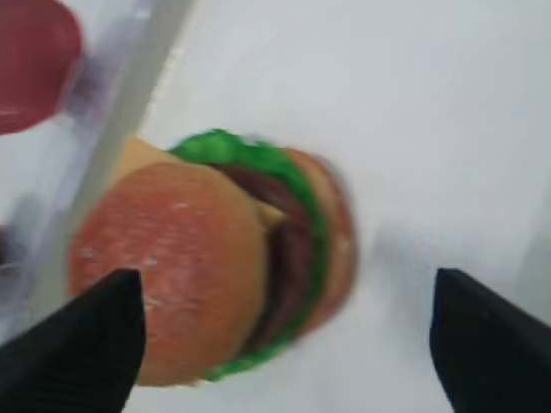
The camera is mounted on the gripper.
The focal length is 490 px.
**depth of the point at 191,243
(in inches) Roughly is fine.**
approx. 7 inches

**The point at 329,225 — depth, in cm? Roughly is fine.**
approx. 22 centimeters

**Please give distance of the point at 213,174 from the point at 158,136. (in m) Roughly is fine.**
approx. 0.09 meters

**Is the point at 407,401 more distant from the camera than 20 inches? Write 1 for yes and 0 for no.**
0

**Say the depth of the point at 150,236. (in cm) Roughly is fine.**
approx. 19 centimeters

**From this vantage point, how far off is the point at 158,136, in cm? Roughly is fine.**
approx. 28 centimeters

